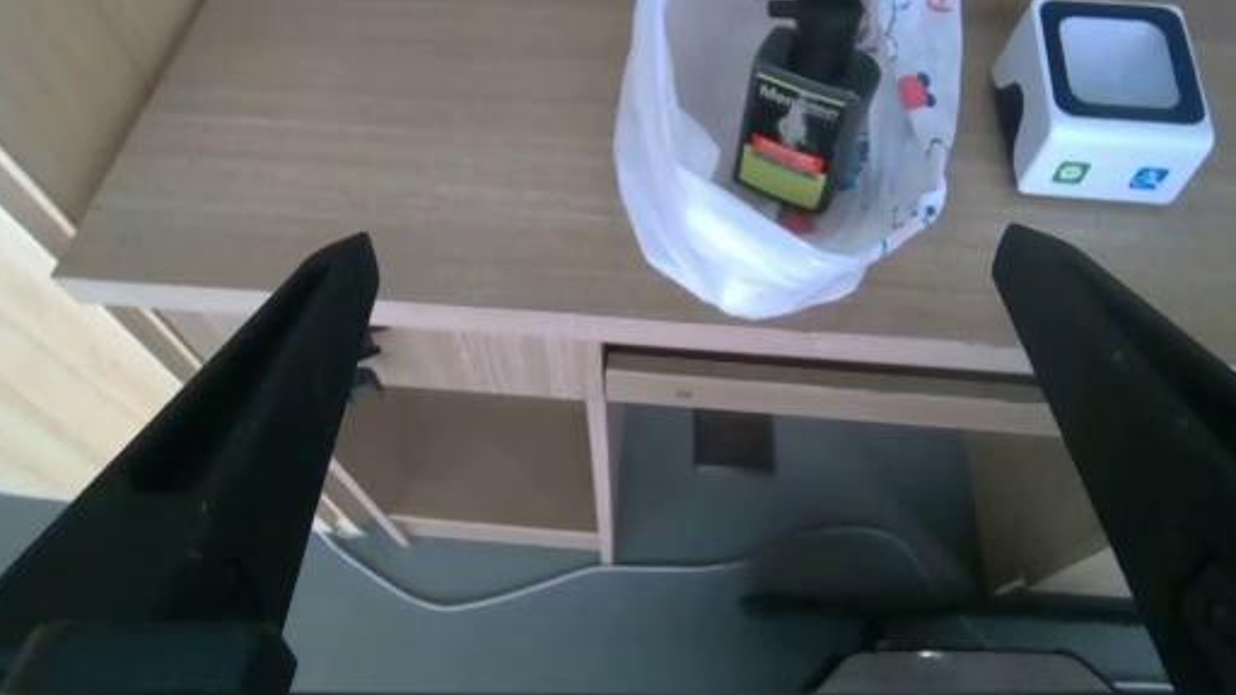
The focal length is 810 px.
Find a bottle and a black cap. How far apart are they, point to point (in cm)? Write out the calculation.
Bottle: at (814, 76), depth ~ 40.3 cm
Black cap: at (826, 13), depth ~ 38.3 cm
Gap in the image plane ~ 2.4 cm
Depth gap = 40.3 - 38.3 = 2.0 cm
Straight-line distance = sqrt(gap in the image plane**2 + depth gap**2) = sqrt(2.4**2 + 2.0**2) = 3.1 cm
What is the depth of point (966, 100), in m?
0.539
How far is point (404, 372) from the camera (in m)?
0.555
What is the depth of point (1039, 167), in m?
0.471
